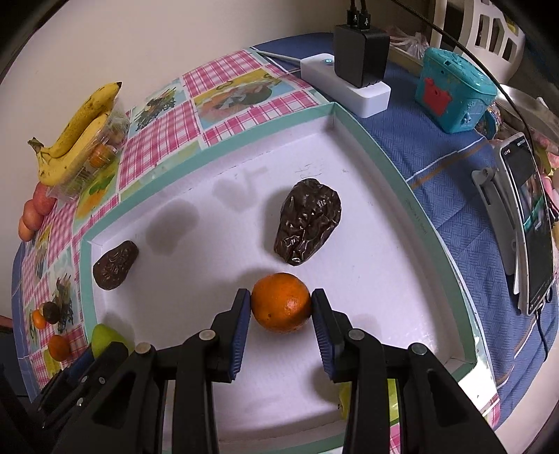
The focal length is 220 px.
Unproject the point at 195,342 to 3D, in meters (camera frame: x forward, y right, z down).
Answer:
(0.070, -0.031, 0.038)

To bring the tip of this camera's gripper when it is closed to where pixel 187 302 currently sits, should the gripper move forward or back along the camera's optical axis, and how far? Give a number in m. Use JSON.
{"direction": "forward", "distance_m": 0.022}

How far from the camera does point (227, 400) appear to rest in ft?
0.406

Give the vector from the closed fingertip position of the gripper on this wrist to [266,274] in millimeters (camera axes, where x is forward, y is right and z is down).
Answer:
(19, -9, -12)

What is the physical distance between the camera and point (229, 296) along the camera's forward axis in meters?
0.147

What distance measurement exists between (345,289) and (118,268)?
7.43 inches

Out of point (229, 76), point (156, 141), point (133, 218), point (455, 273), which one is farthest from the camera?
point (229, 76)

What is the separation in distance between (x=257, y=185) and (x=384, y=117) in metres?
0.157

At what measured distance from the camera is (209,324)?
0.470ft

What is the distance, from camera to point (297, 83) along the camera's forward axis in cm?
20.5

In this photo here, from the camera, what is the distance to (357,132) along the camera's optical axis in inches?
5.73

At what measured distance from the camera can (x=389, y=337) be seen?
0.121m

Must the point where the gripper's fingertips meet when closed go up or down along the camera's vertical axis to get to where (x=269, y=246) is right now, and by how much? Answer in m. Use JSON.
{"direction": "up", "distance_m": 0.032}

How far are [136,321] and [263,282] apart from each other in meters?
0.135

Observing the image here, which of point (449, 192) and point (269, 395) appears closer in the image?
point (269, 395)

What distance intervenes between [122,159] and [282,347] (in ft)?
1.018

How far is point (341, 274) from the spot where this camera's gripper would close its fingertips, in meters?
0.045

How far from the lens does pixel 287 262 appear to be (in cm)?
13.8

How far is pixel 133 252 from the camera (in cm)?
16.3

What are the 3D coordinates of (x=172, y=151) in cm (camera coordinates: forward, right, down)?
(20.3, -11.8, -9.8)

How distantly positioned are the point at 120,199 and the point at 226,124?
0.492 feet

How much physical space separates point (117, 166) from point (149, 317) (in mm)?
222

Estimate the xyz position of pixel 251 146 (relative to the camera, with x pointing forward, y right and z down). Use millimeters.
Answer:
(170, -23, -80)

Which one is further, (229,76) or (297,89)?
(229,76)

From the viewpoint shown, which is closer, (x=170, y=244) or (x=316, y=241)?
(x=316, y=241)

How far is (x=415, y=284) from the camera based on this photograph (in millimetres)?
128

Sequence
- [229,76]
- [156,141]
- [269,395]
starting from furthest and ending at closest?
[229,76], [156,141], [269,395]
